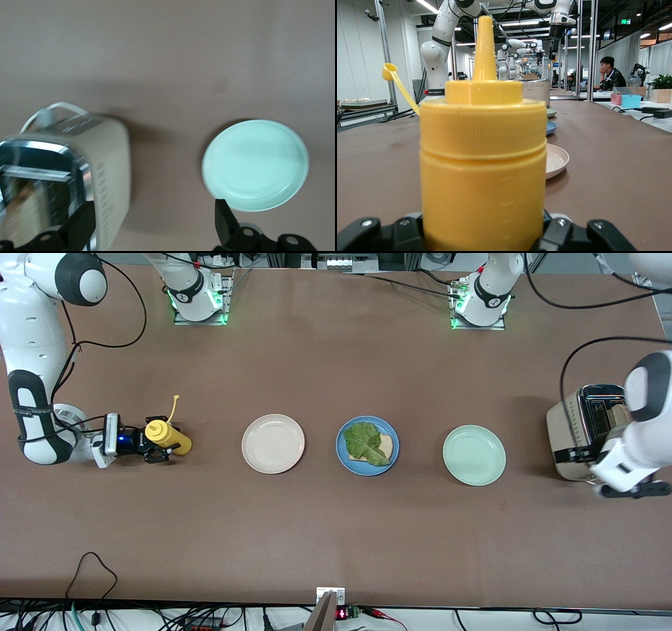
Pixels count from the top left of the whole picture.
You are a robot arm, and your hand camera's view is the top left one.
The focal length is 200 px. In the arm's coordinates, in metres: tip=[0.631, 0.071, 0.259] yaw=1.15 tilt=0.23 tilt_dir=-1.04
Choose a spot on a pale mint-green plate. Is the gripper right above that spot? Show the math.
Pale mint-green plate: pixel (255, 164)
Where the gripper would land: (181, 122)
Offset right in the picture ≈ 0.153 m
Offset up in the picture ≈ -0.085 m
Picture right, in the arm's axes = (cos(yaw), sin(yaw)) = (cos(1.15), sin(1.15)) = (0.408, 0.913)
Picture up, in the arm's axes = (-sin(yaw), cos(yaw)) = (-0.913, 0.408)
Move = offset right * picture right + offset up * picture up = 0.153 * (0.408, 0.913) + (-0.085) * (-0.913, 0.408) = (0.140, 0.105) m
Target = tip + move = (0.631, 0.071) + (0.140, 0.105) = (0.771, 0.176) m
Distance to move = sqrt(0.140^2 + 0.105^2) = 0.175 m
Lined up (within 0.02 m)? 0.175 >= 0.02, so no
